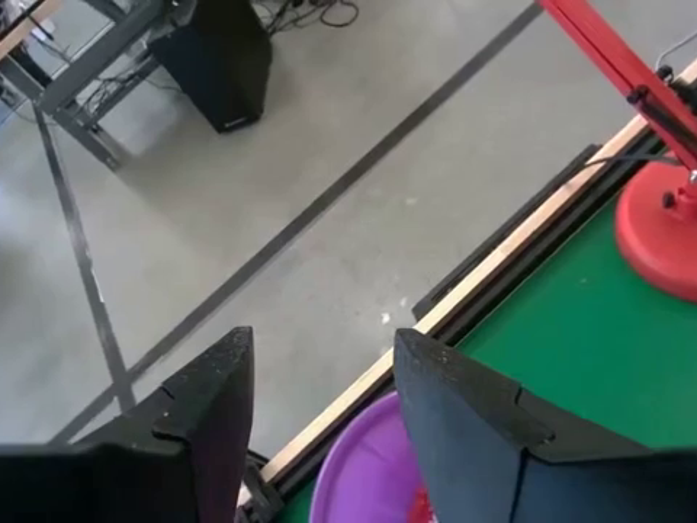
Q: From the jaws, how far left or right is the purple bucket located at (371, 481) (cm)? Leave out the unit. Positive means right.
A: 4.8
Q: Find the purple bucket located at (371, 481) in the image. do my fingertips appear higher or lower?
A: higher
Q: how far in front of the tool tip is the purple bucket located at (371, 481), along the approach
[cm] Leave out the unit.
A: 14.8
